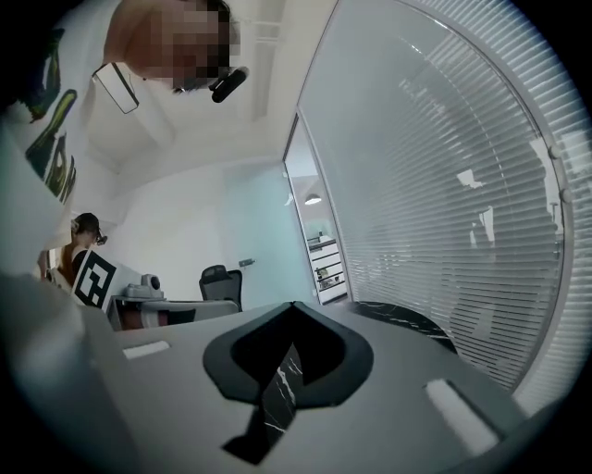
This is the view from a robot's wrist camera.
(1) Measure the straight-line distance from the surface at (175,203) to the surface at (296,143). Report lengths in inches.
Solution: Approx. 69.7in
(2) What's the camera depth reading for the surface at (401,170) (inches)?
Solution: Approx. 17.9in
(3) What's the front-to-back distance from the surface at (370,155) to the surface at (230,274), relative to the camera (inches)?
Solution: Approx. 30.2in
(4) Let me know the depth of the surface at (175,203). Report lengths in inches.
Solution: Approx. 60.0in
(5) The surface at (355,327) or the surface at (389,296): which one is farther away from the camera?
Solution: The surface at (389,296)
